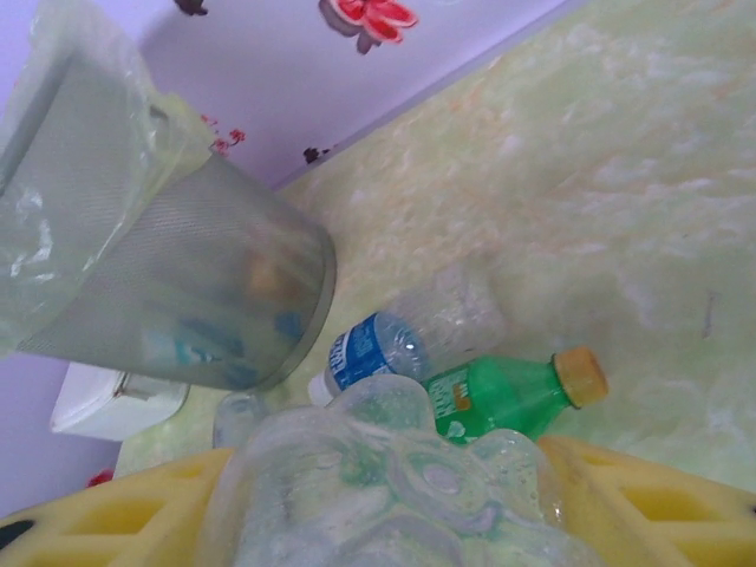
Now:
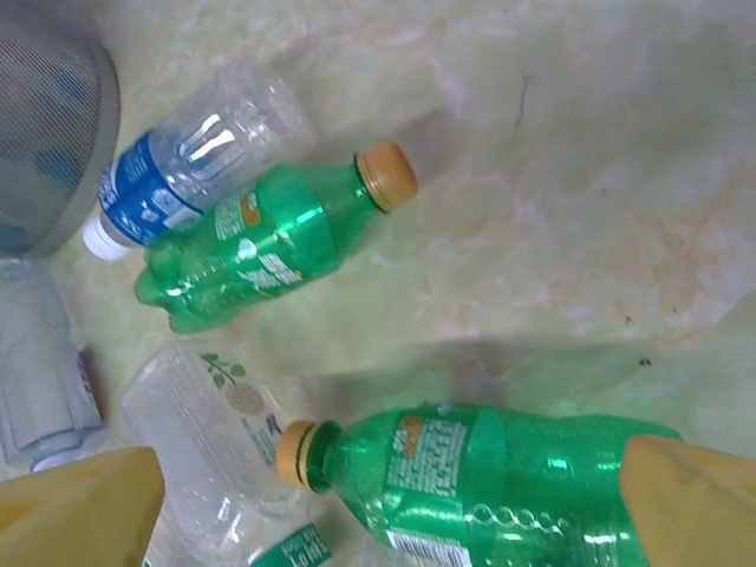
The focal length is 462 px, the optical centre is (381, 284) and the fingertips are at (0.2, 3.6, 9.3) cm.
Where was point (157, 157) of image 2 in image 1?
[381, 340]
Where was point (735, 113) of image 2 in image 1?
out of view
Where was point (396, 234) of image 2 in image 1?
[584, 424]
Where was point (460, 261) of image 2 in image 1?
[650, 457]
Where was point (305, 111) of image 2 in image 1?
[497, 303]
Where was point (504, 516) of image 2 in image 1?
out of view
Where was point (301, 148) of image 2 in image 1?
[496, 337]
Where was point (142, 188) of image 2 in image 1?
[366, 362]
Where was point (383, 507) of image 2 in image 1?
out of view
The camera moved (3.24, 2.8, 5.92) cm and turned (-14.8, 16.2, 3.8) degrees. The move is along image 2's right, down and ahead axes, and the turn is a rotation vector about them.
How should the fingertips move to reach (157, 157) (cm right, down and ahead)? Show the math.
In image 1: (381, 340)
Lens distortion: small
Corrected for the turn = (381, 340) rotated by (14.8, -16.2, -3.8) degrees = (246, 223)
Disparity in x = 246 - 157 = 89 px
Pixels from centre = 246 - 381 = -135 px
Depth = (focal length × move right - pixels from centre × move ahead) / disparity = (462 × 3.24 - (-135) × 5.92) / 89 = (1496.88 - (-799.2)) / 89 = 2296.08 / 89 = 25.8 cm
Right of the camera = (x - centre x) × depth / focal length = (157 - 381) × 25.8 / 462 = -12.5 cm
Down from the camera = (y - centre y) × depth / focal length = (157 - 284) × 25.8 / 462 = -7.1 cm
From the fingertips = (right, down, depth) - fingertips = (-12.5, -7.1, 25.8) - (0.2, 3.6, 9.3) = (-12.7, -10.7, 16.5) cm
Is that point where the fingertips would close? no
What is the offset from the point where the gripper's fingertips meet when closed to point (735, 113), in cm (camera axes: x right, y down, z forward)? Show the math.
In image 1: out of view, so can't triangulate
Depth ≈ 18.6 cm
Right of the camera ≈ 14.5 cm
Down from the camera ≈ -7.0 cm
From the fingertips = (right, down, depth) - fingertips = (14.5, -7.0, 18.6) - (0.2, 3.6, 9.3) = (14.3, -10.6, 9.3) cm
Is that point where the fingertips would close? no
